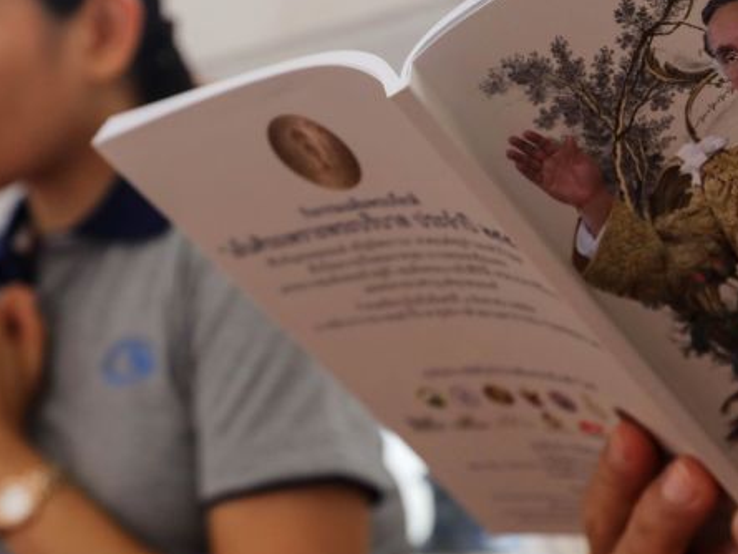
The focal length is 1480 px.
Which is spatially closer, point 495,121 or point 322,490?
point 495,121

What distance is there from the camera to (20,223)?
1.03m

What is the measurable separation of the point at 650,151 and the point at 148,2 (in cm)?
50

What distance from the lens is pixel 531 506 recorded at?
2.30ft

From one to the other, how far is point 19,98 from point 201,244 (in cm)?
31

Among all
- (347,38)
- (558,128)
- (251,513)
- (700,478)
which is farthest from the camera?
(347,38)

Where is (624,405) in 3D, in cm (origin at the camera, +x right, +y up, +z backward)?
(10, -5, -60)

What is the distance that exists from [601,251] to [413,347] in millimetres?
137

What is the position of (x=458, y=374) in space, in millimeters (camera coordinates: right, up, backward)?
(39, -42, -649)

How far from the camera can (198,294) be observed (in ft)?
3.06

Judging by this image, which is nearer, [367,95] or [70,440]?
[367,95]

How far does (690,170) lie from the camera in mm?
504

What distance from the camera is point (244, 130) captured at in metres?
0.58

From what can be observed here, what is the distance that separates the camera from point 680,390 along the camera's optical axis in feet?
1.88

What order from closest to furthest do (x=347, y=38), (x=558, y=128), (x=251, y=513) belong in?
(x=558, y=128) → (x=251, y=513) → (x=347, y=38)

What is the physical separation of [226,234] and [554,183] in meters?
0.18

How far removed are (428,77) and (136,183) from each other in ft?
0.58

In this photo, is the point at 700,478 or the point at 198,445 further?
the point at 198,445

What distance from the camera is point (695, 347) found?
555 mm

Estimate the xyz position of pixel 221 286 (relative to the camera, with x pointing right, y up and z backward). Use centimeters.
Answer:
(-9, -1, -92)

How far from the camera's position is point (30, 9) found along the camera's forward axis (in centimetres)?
90

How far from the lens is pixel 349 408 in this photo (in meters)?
0.88

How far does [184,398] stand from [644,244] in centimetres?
47
